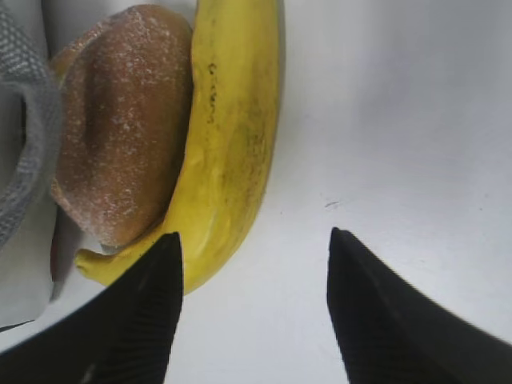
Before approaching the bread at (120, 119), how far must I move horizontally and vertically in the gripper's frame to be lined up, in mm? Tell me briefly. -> It's 51 mm to the left and 31 mm up.
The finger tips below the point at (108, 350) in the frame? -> No.
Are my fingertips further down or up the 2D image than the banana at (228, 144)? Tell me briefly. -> In the 2D image, the fingertips appear further down.
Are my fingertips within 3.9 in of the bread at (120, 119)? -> yes
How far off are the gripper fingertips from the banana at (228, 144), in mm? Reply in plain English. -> Straight-line range from the fingertips to the banana at (228, 144): 56 mm.
